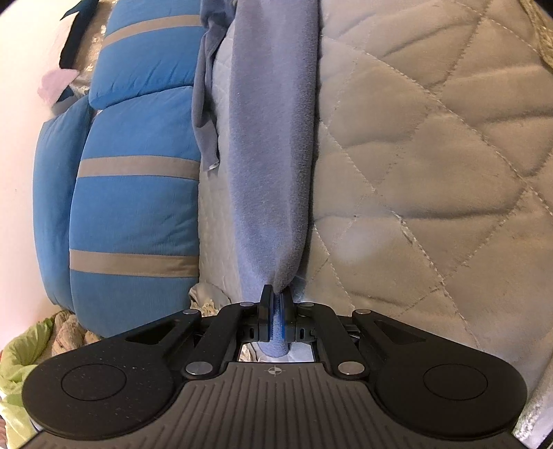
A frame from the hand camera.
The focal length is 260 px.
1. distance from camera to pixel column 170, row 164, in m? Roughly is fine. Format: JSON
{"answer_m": 0.48}
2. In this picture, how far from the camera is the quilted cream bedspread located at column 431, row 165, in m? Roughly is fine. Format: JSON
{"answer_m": 0.07}
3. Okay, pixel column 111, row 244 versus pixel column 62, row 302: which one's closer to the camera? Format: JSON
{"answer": "pixel column 111, row 244"}
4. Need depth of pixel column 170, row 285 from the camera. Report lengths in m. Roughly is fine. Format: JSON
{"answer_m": 0.47}
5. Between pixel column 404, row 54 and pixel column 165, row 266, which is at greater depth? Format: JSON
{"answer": "pixel column 165, row 266"}
